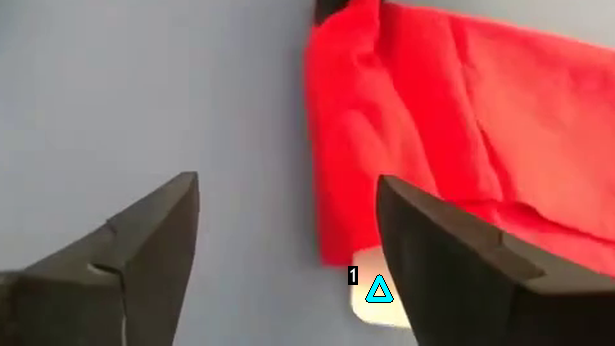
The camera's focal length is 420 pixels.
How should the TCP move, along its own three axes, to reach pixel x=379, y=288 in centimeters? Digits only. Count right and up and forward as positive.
3.6, -5.5, 2.3
